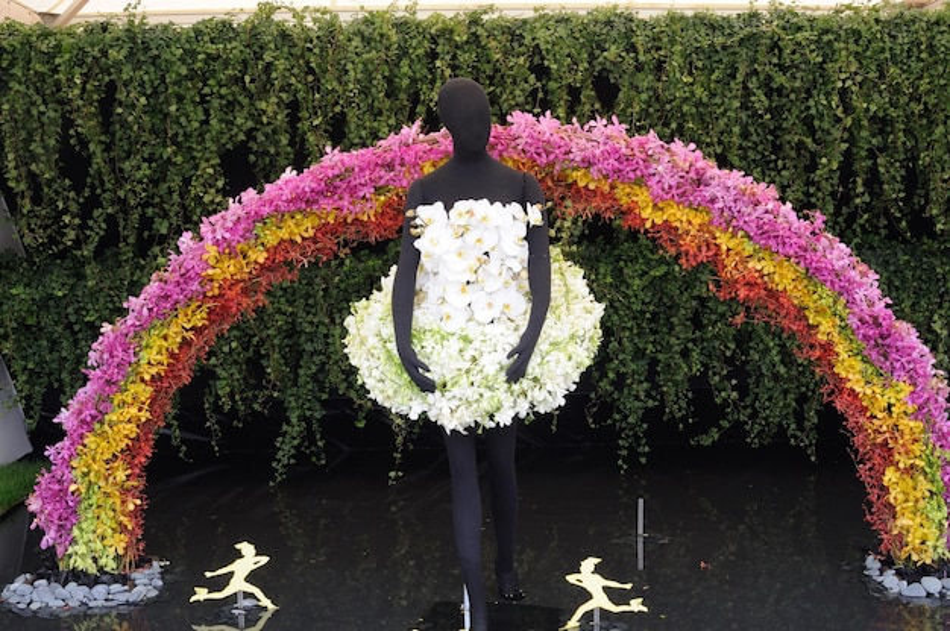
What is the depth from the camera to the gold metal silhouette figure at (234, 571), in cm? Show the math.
Opposite edges: (189, 601), (272, 601)
True span parallel to the image plane ≈ 31.9 cm
Span in pixels = 272 - 189 = 83 px
Focal length ≈ 1220 px
Distance = focal length × true span / span in pixels = 1220 × 31.9 / 83 = 468.9 cm
